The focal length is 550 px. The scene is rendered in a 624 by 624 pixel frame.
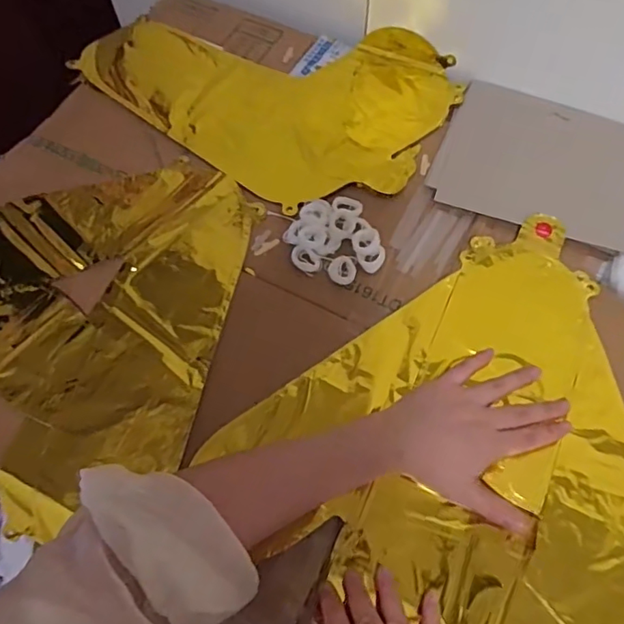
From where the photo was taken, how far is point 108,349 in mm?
493

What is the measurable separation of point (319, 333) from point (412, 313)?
87 mm

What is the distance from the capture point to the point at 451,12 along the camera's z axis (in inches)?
22.69

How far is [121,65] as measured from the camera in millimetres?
670

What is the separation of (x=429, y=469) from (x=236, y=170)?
1.139ft

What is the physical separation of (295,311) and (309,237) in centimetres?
7.8

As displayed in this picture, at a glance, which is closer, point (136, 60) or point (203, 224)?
point (203, 224)

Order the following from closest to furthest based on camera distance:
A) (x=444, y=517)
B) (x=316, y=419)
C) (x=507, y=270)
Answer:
(x=444, y=517), (x=316, y=419), (x=507, y=270)

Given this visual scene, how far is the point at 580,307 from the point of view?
1.626 ft

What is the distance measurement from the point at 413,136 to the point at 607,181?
0.20 m

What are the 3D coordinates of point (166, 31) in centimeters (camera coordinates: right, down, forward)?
(-18.2, -35.0, 68.3)

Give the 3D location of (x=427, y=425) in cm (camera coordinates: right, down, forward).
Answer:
(9.0, 8.8, 42.4)

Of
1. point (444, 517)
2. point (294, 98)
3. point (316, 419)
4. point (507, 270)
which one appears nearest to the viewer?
point (444, 517)

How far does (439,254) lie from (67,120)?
440 mm

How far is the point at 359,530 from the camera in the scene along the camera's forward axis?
42.6cm

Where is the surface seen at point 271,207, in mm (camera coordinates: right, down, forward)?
(-41, -105, 550)

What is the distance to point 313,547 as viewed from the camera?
0.42 m

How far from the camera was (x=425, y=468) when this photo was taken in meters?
0.41

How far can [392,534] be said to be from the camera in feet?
1.38

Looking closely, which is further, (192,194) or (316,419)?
(192,194)

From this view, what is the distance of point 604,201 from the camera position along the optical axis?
1.775ft
